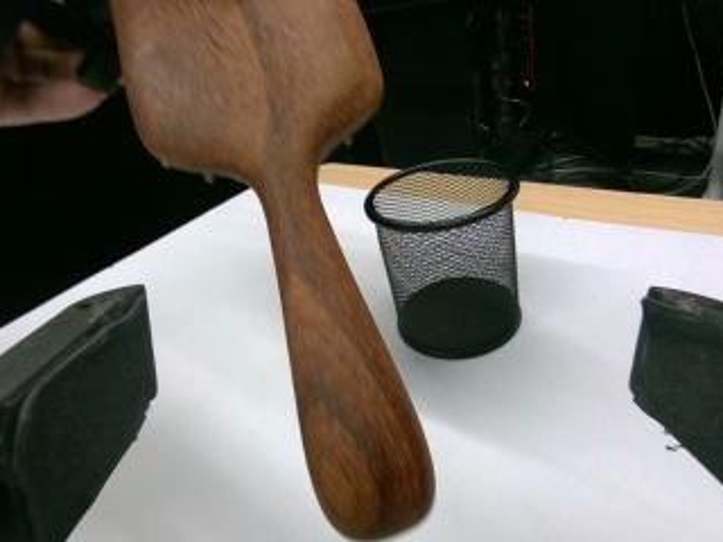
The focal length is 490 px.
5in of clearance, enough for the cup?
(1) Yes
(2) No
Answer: 1
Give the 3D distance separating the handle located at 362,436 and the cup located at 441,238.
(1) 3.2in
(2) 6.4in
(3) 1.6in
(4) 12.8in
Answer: 2
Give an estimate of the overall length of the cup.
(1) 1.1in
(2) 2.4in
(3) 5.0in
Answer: 3
